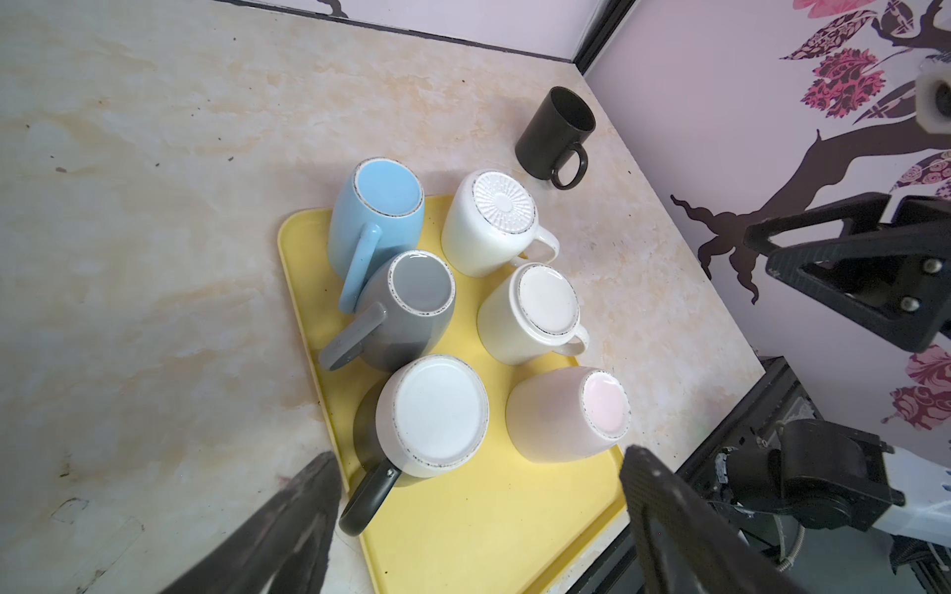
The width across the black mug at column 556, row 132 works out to 0.093 m.
